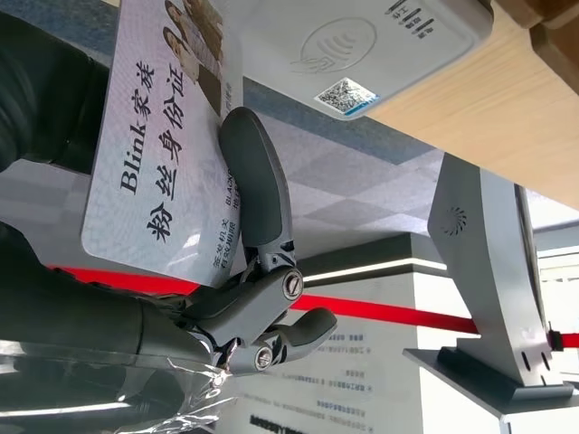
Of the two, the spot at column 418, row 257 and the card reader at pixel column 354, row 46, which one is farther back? The spot at column 418, row 257.
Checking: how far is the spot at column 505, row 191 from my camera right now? 131 cm.
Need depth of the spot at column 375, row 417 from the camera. 306 cm.
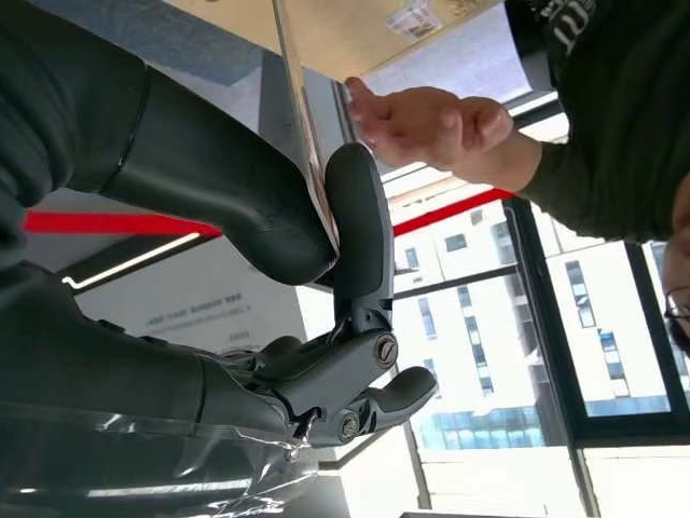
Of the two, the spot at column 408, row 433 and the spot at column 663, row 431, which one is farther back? The spot at column 408, row 433.
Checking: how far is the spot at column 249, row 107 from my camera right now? 237 cm.
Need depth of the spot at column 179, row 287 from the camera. 398 cm.
